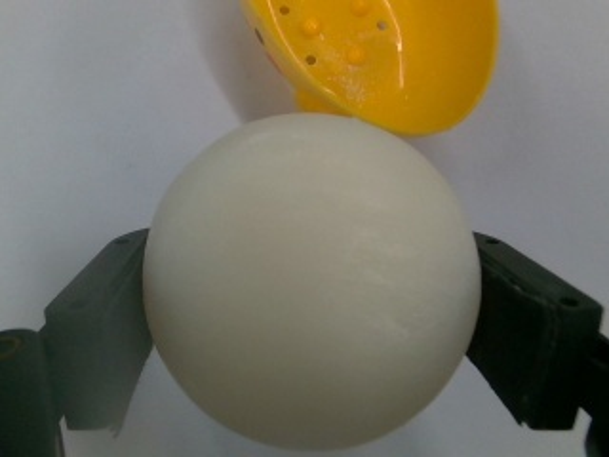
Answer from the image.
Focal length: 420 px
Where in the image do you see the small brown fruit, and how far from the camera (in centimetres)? No small brown fruit in this image.
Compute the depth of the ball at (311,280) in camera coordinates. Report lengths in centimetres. 6.8 cm.
